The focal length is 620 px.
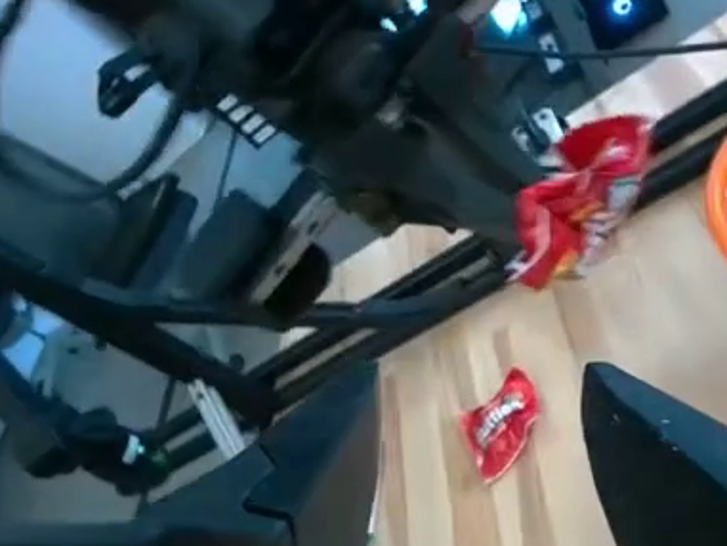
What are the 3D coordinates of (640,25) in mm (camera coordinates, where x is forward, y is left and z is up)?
(2033, -943, 844)

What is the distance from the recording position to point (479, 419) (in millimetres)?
519

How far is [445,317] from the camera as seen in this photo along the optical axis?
0.640 metres

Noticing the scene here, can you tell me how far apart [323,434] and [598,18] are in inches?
89.28

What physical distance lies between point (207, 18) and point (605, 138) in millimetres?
131

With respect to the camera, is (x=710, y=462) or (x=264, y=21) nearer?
(x=710, y=462)

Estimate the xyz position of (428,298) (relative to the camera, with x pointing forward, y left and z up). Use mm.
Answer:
(640, -68, -27)

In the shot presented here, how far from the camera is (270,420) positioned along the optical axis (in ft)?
2.439

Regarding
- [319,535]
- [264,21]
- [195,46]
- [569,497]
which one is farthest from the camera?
[569,497]

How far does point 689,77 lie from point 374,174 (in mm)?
525

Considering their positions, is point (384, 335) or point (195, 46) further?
point (384, 335)

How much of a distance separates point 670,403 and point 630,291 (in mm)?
457

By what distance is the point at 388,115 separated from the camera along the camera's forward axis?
8.82 inches

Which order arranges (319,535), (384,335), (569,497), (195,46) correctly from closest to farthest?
(319,535)
(195,46)
(569,497)
(384,335)

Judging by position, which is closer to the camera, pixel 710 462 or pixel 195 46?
pixel 710 462

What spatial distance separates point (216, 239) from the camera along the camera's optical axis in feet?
0.726

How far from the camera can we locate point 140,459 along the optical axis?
85.0 cm

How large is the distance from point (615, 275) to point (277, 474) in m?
0.510

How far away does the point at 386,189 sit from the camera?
8.93 inches

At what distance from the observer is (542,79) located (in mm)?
1831

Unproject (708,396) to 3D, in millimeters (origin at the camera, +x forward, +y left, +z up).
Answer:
(407, -243, -87)

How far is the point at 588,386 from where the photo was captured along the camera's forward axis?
101mm

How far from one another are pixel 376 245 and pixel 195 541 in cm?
77.4
